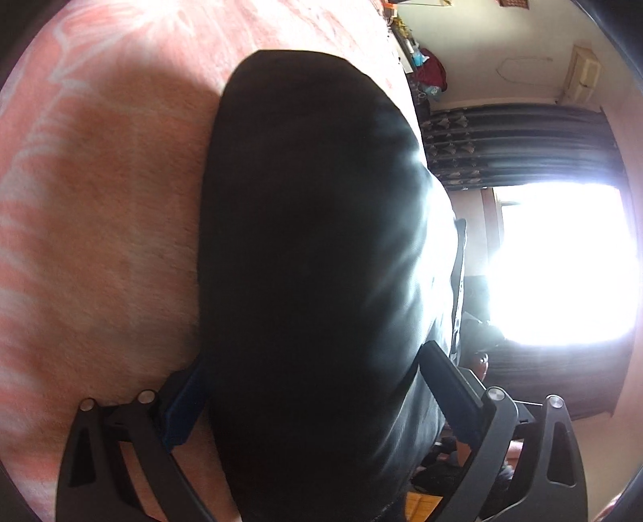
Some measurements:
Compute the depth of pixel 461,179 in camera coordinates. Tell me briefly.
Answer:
203 cm, roughly.
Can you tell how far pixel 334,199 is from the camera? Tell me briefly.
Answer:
Depth: 7 cm.
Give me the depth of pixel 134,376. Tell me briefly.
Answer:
It's roughly 6 cm from the lens.
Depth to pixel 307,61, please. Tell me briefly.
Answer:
Roughly 7 cm from the viewpoint.
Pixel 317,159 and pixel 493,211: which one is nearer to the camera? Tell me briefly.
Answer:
Closer: pixel 317,159
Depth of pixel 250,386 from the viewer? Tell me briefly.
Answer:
Depth: 7 cm.
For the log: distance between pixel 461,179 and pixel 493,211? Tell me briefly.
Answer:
approx 46 cm
